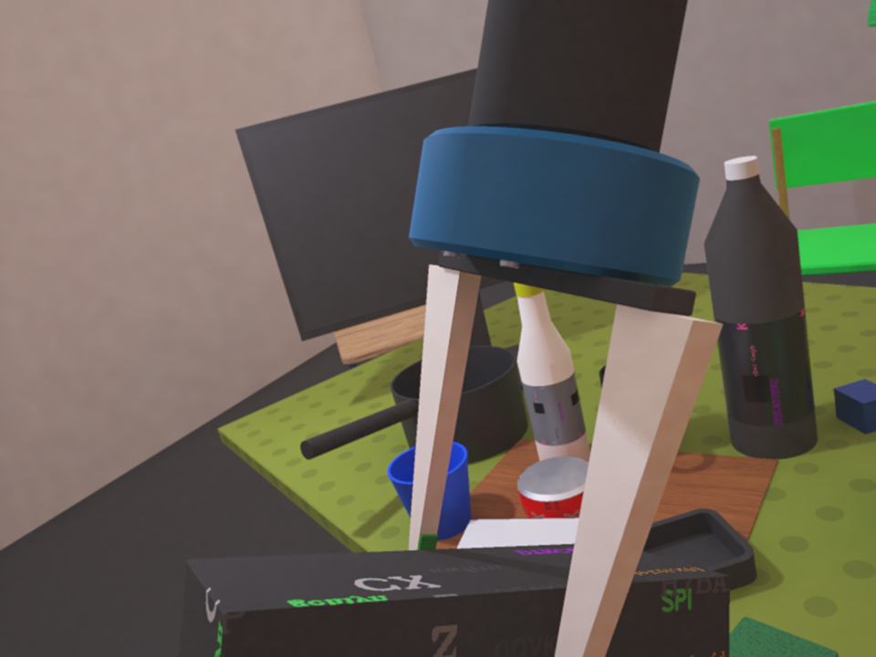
<question>Need to know the nearer one: the point at [421, 455] or the can located at [553, 488].</question>
<answer>The point at [421, 455] is closer to the camera.</answer>
<question>Depth estimate for the point at [578, 113], please. Report lengths in centimeters.</question>
<answer>Somewhere near 18.5cm.</answer>
<question>Distance of the point at [653, 38] from camera < 47cm? Reply YES or NO.</question>
<answer>YES</answer>
<question>So which is further, the bottle located at [760, 319] or the pot located at [478, 415]?</question>
<answer>That's the pot.</answer>
<question>What's the length of the vector from the pot located at [478, 415] to the bottle located at [760, 319] in centimeters?</question>
<answer>roughly 34.3cm</answer>
<question>Looking at this photo, what's the depth of the block located at [857, 405] in centimeters?</question>
<answer>It's 78.5cm away.</answer>
<question>Which has more distance from the camera: the point at [272, 297] or the point at [106, 118]?</question>
<answer>Looks like the point at [272, 297].</answer>
<question>which one is more distant the point at [570, 36] or the point at [61, 207]</question>
<answer>The point at [61, 207] is the more distant one.</answer>
